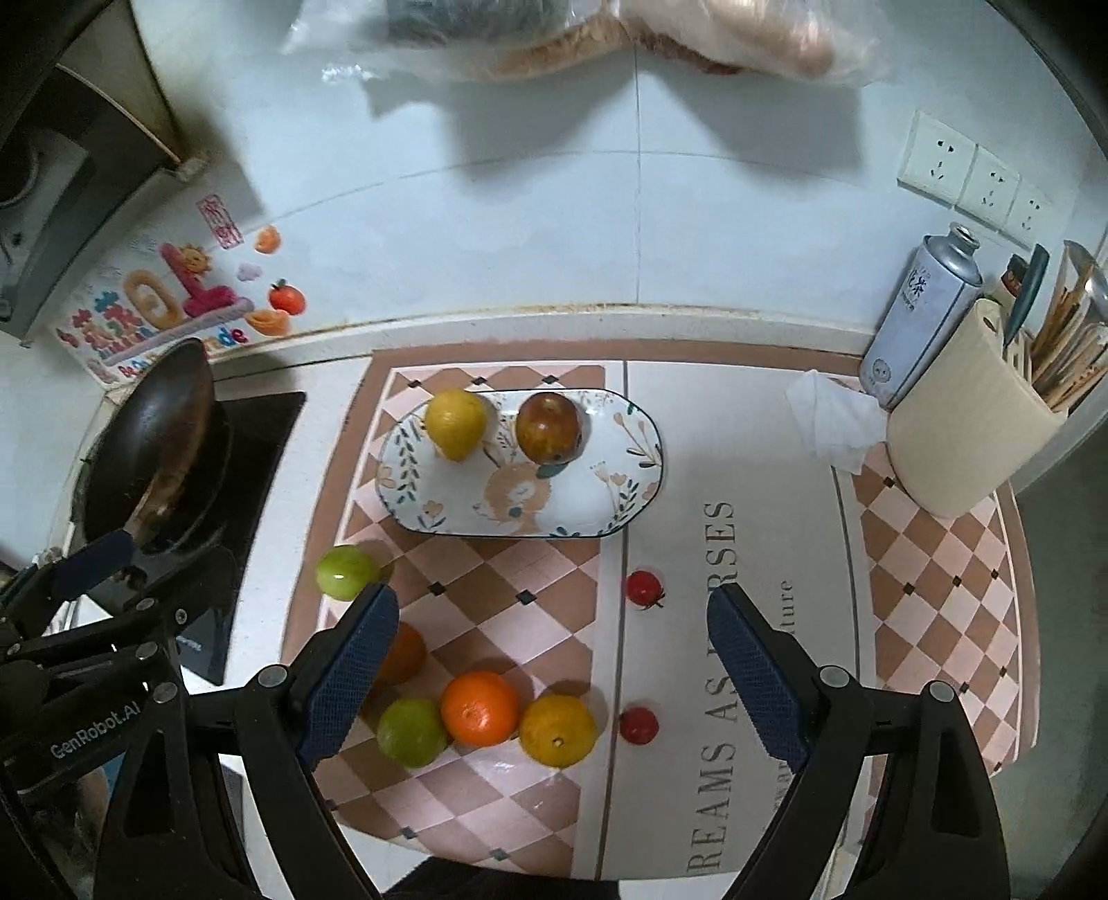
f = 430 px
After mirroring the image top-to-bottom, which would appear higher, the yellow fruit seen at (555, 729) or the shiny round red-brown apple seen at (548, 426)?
the yellow fruit

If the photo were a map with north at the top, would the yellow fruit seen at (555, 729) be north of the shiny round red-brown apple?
no

